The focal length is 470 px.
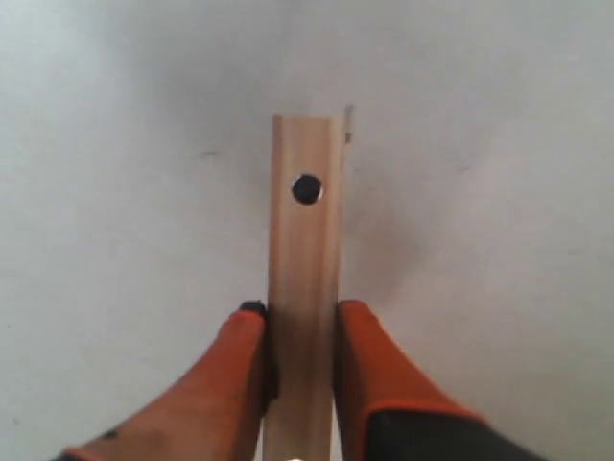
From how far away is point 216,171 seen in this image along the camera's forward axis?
0.159 m

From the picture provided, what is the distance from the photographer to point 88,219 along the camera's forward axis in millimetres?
168

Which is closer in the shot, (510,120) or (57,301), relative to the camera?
(510,120)

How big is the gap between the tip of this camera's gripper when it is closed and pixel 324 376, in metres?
0.039

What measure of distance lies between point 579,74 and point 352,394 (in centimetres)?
12.2

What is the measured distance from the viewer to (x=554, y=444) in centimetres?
16.9

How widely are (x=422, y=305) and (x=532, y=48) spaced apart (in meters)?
0.088

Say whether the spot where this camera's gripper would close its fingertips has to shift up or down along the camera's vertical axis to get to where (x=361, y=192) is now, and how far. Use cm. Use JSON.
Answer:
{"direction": "up", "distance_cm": 3.8}

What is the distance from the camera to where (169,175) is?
16.2 centimetres

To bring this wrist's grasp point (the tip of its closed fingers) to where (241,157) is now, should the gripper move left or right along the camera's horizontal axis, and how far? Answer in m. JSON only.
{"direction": "left", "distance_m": 0.021}

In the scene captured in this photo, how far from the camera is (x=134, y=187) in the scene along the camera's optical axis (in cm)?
16.4

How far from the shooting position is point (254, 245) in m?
0.162

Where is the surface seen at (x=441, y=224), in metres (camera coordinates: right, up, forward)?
(0.045, -0.005, 0.157)

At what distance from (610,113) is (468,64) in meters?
0.045

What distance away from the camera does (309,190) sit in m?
0.102

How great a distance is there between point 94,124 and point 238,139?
0.050 metres

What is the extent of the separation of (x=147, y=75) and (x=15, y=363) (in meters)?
0.122

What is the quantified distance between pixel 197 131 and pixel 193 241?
0.038 meters

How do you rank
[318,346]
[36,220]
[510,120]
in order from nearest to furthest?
[318,346]
[510,120]
[36,220]

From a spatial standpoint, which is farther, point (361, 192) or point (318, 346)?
point (361, 192)

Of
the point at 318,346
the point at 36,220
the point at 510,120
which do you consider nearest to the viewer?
the point at 318,346

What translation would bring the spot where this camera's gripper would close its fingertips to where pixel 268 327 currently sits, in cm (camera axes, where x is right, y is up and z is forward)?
(-0.8, 0.5, -1.3)

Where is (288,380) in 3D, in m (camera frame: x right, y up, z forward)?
(-0.003, -0.029, 0.080)

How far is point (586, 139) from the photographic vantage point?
147 mm

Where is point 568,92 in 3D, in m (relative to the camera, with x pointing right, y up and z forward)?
(0.079, 0.035, 0.144)

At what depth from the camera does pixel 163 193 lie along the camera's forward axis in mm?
164

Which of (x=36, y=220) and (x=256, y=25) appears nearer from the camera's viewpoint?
(x=256, y=25)
